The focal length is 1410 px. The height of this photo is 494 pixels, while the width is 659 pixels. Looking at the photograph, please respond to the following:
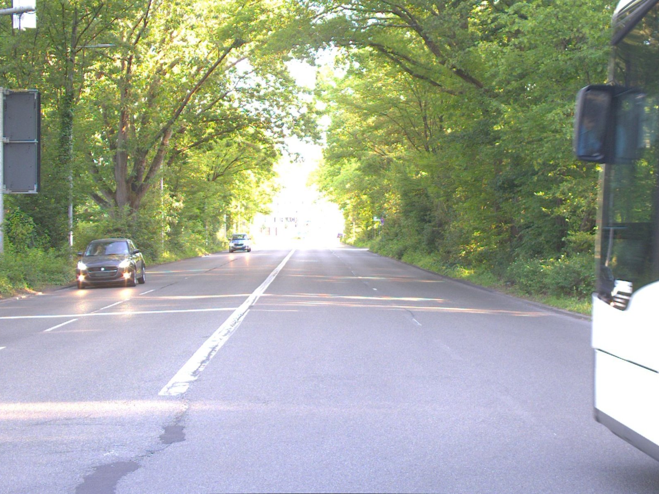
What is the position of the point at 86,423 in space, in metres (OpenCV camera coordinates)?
(-1.93, 1.39, 11.20)

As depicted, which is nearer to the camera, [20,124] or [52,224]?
[20,124]

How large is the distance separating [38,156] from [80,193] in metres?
7.19

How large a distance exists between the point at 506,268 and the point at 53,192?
15719 mm

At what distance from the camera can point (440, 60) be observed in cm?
5281

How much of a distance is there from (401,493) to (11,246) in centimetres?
3236

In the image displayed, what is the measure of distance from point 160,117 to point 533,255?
34.9m

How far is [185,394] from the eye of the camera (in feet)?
42.1

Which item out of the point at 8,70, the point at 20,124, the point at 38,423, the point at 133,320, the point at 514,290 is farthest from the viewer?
the point at 8,70

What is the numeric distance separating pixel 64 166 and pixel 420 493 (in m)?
44.3

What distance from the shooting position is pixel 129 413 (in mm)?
11652

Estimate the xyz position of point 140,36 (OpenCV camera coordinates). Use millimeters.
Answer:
(-8357, -9267, 62320)

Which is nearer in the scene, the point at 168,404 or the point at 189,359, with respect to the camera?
the point at 168,404

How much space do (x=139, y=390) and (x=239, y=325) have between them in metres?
8.59

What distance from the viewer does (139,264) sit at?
42195 millimetres

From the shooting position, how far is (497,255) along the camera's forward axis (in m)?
41.0

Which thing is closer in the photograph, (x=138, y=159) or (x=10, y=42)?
(x=10, y=42)

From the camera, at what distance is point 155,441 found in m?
10.1

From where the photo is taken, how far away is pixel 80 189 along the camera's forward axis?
48.5m

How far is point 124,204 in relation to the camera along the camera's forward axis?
6841 cm

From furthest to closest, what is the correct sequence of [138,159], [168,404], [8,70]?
[138,159] > [8,70] > [168,404]

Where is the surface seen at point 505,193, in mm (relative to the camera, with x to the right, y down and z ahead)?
(5536, -1682, 44437)

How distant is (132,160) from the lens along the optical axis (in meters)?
67.3
